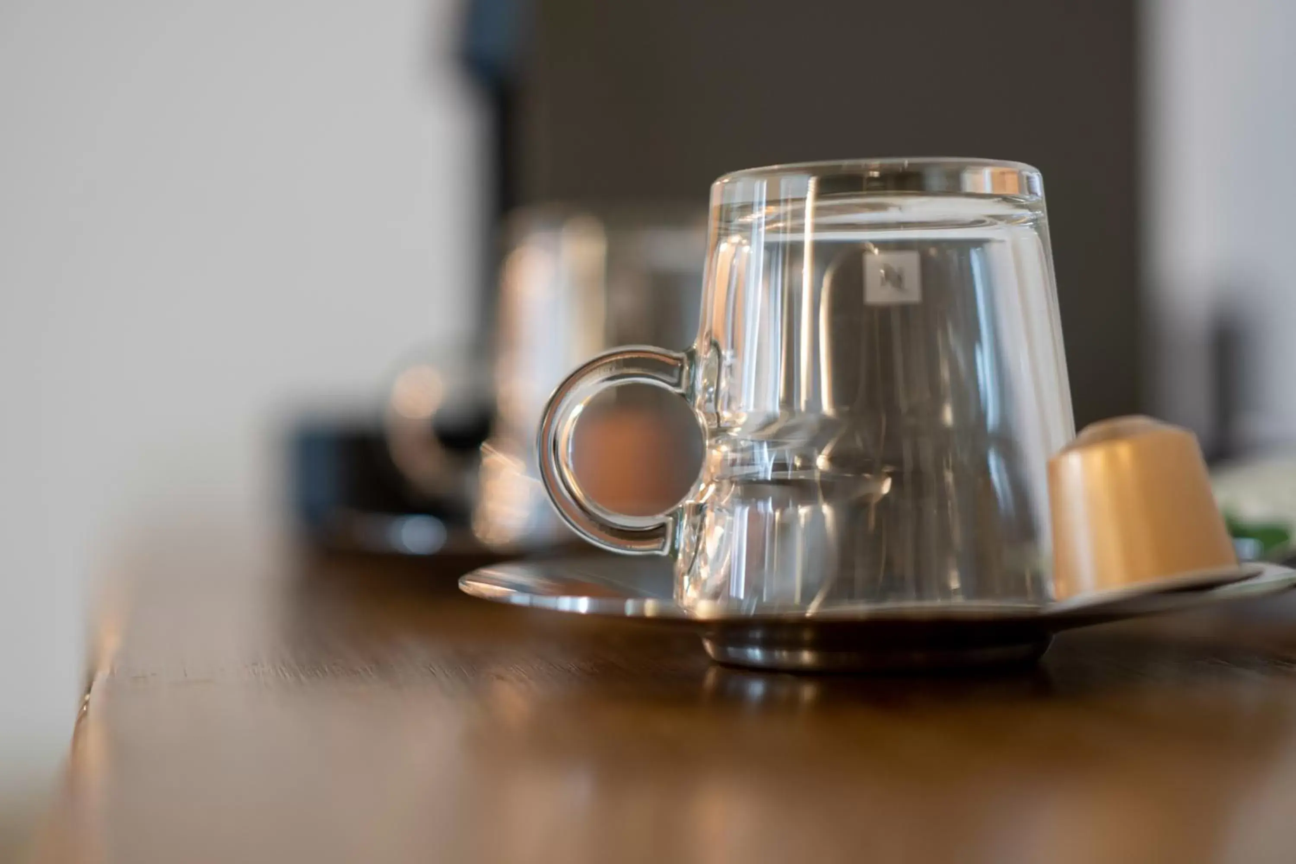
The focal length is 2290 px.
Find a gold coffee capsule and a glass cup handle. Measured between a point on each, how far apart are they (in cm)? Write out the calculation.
Gold coffee capsule: pixel (1133, 508), depth: about 38.4 cm
Glass cup handle: pixel (563, 442), depth: about 41.5 cm
Offset in the image plane: about 9.8 cm
Depth offset = 41.5 - 38.4 = 3.1 cm
Straight-line distance = sqrt(offset in the image plane^2 + depth offset^2) = sqrt(9.8^2 + 3.1^2) = 10.3 cm
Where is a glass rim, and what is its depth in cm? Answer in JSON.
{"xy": [909, 176], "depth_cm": 38.8}
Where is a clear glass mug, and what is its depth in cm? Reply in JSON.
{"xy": [853, 393], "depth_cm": 39.3}
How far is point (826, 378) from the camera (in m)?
0.395
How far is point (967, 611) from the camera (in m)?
0.376
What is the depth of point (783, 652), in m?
0.402
